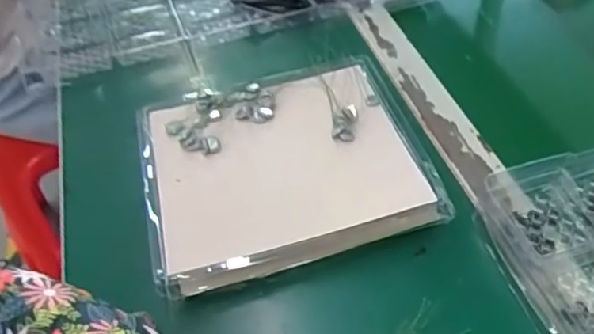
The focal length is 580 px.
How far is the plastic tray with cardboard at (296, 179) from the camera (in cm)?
45.5
